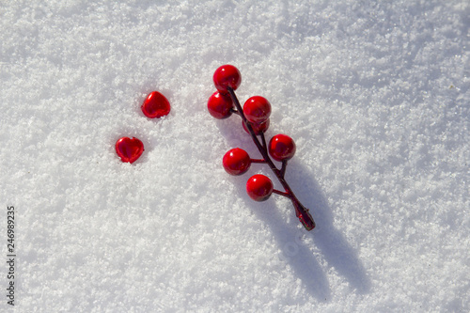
Find the distance between the berry stem at [277, 173] and the camera. (in cm) Just the number.
Answer: 26.9
Find the distance between the glossy red berry at [257, 109] and the camera. (in cm) Just the number.
Answer: 25.9
Find the distance between the berry cluster at [255, 129] and the camera. (in cm) Just the number.
Answer: 26.9
